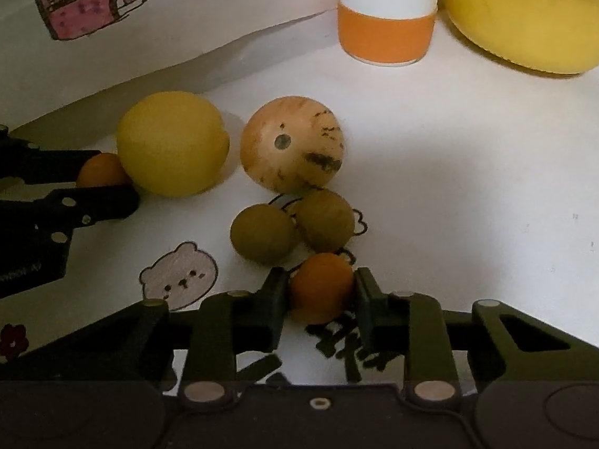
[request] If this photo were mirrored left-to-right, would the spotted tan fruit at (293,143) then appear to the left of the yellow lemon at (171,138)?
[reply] yes
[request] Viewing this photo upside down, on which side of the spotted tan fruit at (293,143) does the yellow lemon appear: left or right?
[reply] right
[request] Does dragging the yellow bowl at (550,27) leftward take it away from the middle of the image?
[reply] no
